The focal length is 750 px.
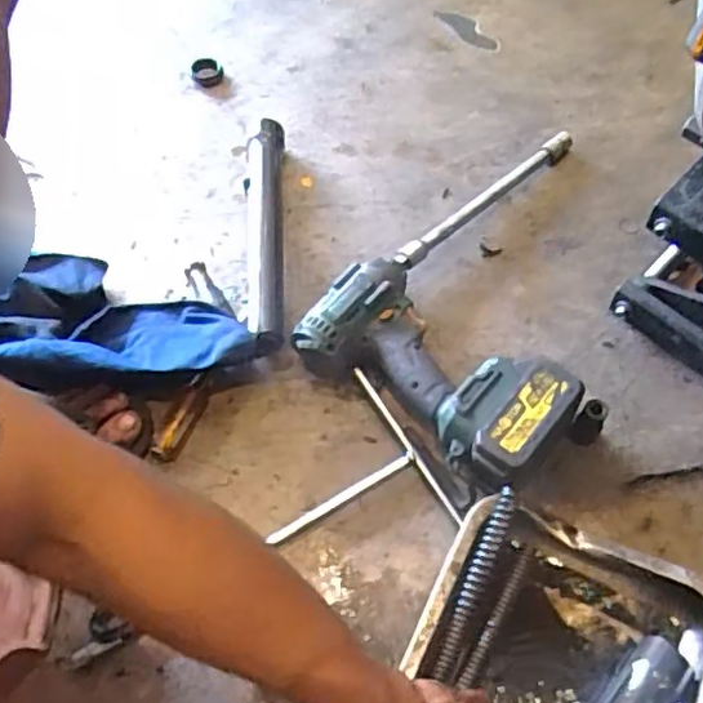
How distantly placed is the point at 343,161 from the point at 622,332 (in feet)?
1.24

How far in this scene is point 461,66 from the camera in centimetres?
96.6

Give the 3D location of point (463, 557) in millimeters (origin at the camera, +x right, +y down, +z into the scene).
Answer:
(90, 162, 600)

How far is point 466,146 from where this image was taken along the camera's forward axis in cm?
88.9

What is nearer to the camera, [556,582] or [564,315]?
[556,582]

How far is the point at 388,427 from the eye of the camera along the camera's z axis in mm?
710

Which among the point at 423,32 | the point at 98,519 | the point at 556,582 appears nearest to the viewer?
the point at 98,519

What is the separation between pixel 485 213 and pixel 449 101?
204 millimetres

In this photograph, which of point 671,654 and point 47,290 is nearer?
point 671,654

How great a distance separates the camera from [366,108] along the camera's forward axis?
92.2cm

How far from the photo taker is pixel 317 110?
917 millimetres

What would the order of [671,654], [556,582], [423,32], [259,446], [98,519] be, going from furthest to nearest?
1. [423,32]
2. [259,446]
3. [556,582]
4. [671,654]
5. [98,519]

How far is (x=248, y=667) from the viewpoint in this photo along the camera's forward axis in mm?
397

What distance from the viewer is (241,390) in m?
0.75

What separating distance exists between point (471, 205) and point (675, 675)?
486 millimetres

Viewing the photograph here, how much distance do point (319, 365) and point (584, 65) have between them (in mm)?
567

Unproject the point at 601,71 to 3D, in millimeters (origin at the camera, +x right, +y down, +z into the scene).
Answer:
(333, -373, 962)

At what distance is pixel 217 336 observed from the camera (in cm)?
71.1

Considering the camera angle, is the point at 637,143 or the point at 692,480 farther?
the point at 637,143

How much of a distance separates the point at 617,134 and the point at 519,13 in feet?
0.82

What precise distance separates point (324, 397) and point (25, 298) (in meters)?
0.29

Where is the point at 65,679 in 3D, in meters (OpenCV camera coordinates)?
(-0.222, 0.254, 0.620)

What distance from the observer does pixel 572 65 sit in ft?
3.16
